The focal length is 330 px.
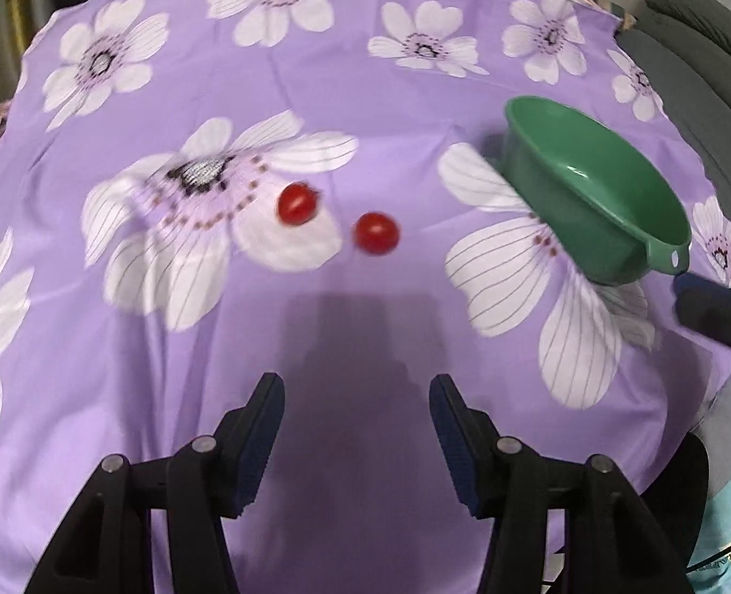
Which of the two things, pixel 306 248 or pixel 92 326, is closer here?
pixel 92 326

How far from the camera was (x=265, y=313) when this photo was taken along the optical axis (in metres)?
0.185

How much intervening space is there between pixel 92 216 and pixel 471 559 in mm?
325

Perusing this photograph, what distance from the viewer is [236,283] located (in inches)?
7.62

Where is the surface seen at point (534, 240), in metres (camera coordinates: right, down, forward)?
(0.118, -0.039, 0.207)

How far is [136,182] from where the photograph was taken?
18.7 centimetres

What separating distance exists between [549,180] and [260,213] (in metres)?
0.204

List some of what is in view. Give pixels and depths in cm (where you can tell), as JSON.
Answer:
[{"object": "purple flowered cloth", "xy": [349, 107], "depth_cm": 31.9}, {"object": "green bowl", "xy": [596, 204], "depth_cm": 16.3}, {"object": "grey sofa", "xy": [724, 81]}]

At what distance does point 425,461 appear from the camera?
5.81 inches

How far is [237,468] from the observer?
69 millimetres

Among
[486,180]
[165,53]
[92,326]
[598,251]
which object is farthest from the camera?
[165,53]

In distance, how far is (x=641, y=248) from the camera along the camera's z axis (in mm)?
162

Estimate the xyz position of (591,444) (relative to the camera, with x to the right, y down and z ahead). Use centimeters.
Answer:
(12.9, 8.4, 14.1)

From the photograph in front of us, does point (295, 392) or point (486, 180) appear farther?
point (486, 180)

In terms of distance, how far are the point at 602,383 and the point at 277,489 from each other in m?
0.192

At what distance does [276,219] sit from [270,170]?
3.9cm

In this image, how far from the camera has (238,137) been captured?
0.896 feet

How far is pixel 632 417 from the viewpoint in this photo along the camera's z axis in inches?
5.50
